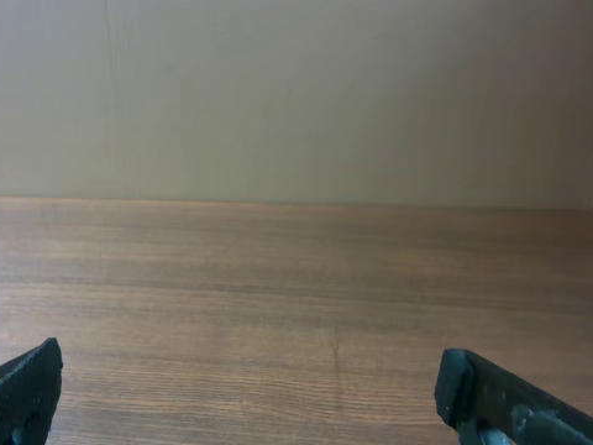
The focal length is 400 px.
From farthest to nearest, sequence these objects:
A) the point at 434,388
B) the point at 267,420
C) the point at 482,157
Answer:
the point at 482,157, the point at 434,388, the point at 267,420

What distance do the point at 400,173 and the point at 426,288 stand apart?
0.23 m

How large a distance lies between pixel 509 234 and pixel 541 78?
217mm

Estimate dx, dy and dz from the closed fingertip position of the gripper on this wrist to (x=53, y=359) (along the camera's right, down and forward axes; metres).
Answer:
(-0.046, -0.003, -0.008)

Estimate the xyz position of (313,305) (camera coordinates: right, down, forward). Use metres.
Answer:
(0.016, 0.085, 0.411)

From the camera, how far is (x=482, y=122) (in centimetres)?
60.2

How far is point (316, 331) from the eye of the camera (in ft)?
1.23

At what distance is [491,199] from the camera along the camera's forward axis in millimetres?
659

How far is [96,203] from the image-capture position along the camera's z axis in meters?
0.60

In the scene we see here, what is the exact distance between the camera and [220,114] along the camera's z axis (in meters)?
0.57

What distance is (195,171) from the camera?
0.61m

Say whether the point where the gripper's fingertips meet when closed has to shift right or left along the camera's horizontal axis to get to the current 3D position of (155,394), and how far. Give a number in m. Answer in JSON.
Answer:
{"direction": "left", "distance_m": 0.099}

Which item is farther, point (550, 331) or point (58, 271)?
point (58, 271)

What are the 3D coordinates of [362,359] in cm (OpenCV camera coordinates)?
(5.6, 11.7, 35.0)

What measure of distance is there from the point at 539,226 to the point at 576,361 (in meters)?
0.29

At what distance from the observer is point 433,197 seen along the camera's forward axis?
65.3 cm

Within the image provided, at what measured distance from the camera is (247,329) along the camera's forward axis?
37.2 cm

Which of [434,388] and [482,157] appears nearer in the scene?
[434,388]

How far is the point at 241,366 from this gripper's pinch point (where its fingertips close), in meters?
0.25

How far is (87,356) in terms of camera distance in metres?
0.33

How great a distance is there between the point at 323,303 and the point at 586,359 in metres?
0.23

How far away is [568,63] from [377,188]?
0.30 m

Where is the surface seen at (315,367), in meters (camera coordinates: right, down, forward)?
(0.015, 0.121, 0.337)

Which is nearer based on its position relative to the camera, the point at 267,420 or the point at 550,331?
the point at 267,420

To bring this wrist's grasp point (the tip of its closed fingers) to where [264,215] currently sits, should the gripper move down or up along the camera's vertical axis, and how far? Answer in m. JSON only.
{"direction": "up", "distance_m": 0.045}

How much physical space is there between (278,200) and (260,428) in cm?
39.9

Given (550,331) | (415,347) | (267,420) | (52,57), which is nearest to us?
(267,420)
